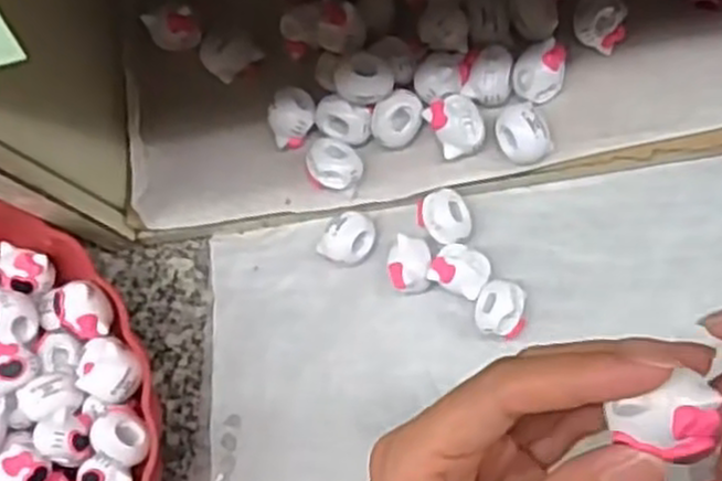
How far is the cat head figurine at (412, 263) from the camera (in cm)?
37.4
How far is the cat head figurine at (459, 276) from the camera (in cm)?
36.9
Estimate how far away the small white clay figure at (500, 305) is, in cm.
36.4
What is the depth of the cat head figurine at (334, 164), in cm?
36.7
